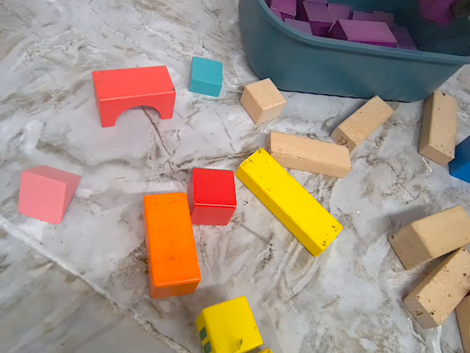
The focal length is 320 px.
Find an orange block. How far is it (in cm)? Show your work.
Position in the image: (170, 249)
Endpoints: (147, 247), (194, 243)
Size in pixels = sqrt((194 - 147)^2 + (247 - 243)^2) = 47 px
True size: about 2.8 cm
Depth = focal length * true size / size in pixels = 320 * 2.8 / 47 = 19.1 cm
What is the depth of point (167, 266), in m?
0.189
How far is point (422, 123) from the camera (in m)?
0.346
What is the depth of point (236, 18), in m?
0.354
